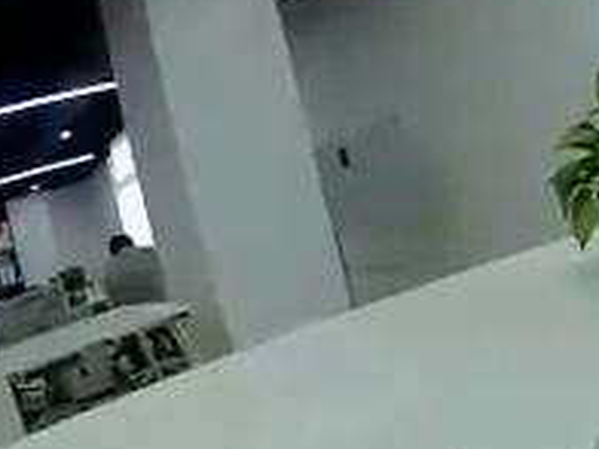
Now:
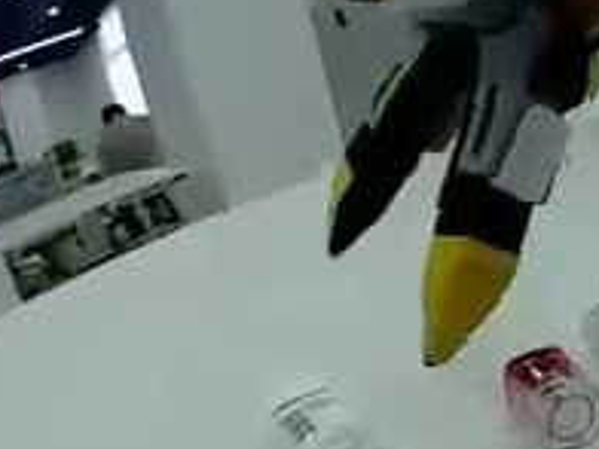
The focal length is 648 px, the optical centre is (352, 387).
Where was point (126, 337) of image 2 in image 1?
out of view
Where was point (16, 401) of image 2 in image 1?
out of view
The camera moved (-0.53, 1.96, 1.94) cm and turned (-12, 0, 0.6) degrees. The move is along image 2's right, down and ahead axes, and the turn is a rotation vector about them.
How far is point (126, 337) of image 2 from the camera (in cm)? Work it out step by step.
Match in image 1: out of view, so can't triangulate
Depth by eye ≈ 67.1 cm
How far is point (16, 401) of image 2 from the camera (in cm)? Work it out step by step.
Match in image 1: out of view, so can't triangulate
Depth by eye ≈ 60.4 cm
